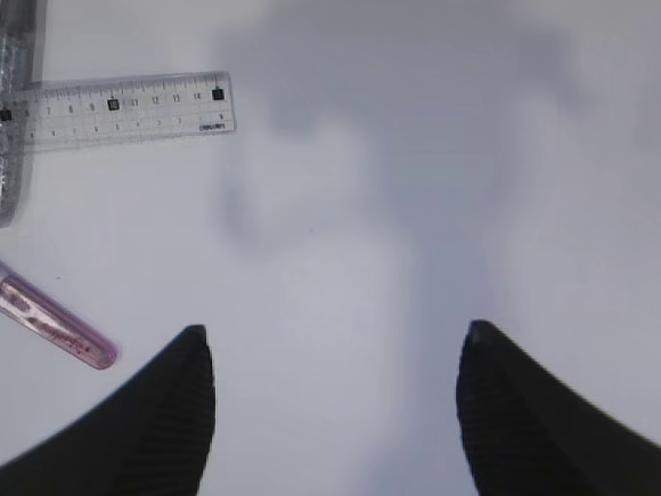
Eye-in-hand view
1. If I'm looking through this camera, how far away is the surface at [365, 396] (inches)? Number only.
12.1
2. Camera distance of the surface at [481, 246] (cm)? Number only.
28.7
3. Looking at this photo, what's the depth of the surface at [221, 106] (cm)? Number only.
27.7
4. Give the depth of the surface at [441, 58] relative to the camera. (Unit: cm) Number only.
26.9
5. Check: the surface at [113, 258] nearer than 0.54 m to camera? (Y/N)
Y
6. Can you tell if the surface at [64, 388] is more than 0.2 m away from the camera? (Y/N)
Y
